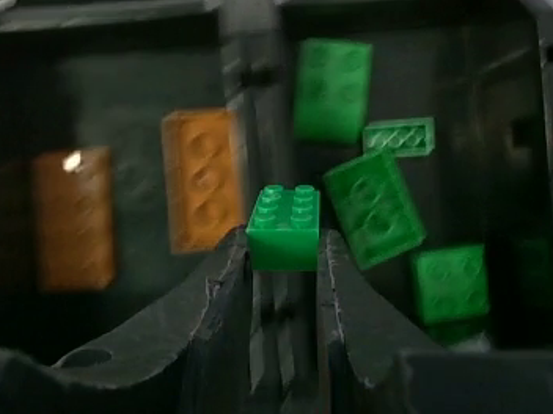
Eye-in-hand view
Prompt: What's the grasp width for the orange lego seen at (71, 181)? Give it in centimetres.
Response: I'd put it at 3.4 centimetres.

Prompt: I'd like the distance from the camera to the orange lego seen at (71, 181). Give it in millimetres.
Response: Roughly 289 millimetres from the viewpoint.

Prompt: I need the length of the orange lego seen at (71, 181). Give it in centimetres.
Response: I'd put the orange lego seen at (71, 181) at 6.5 centimetres.

